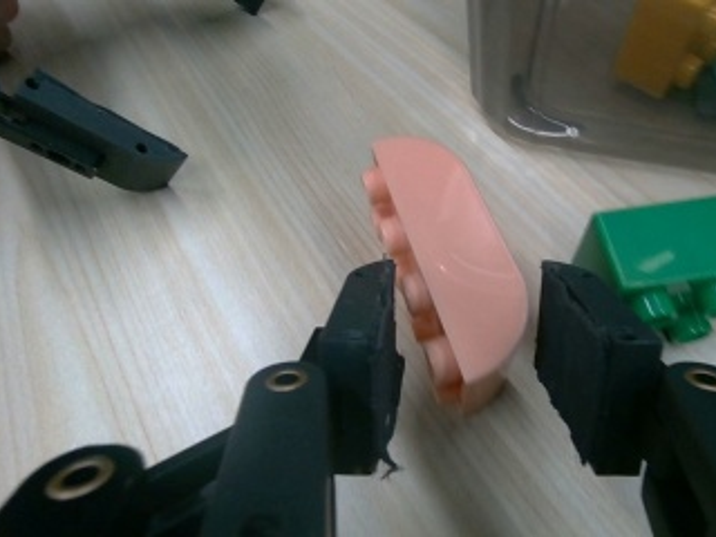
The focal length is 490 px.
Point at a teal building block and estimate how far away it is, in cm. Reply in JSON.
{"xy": [672, 251], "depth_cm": 10.2}
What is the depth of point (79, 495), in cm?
5.2
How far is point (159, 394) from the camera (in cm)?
12.4
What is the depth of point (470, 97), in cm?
17.1
